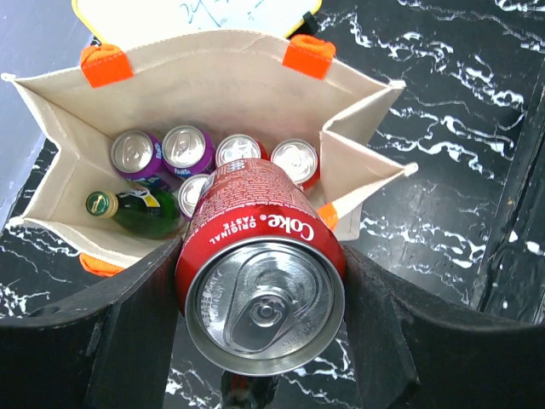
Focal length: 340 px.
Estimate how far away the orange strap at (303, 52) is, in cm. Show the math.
Physical size ≈ 3.7 cm
Opposite edges: (288, 47), (330, 63)
Size in the image = √((330 - 288)² + (63 - 47)²) = 45 px
Distance from the camera = focal length × physical size / size in the image = 340 × 3.7 / 45 = 28.0 cm
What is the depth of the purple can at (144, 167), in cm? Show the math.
Physical size ≈ 8.1 cm
Opposite edges: (124, 132), (156, 188)
Size in the image = √((156 - 124)² + (188 - 132)²) = 64 px
Distance from the camera = focal length × physical size / size in the image = 340 × 8.1 / 64 = 43.0 cm
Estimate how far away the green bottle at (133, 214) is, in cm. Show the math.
Physical size ≈ 5.6 cm
Opposite edges: (131, 232), (138, 186)
Size in the image = √((138 - 131)² + (232 - 186)²) = 47 px
Distance from the camera = focal length × physical size / size in the image = 340 × 5.6 / 47 = 40.5 cm
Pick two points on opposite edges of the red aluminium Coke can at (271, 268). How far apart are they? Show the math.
Physical size ≈ 5.8 cm
Opposite edges: (178, 263), (344, 272)
Size in the image = √((344 - 178)² + (272 - 263)²) = 166 px
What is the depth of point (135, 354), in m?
0.09
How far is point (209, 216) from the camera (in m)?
0.12
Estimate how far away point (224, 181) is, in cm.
14.7
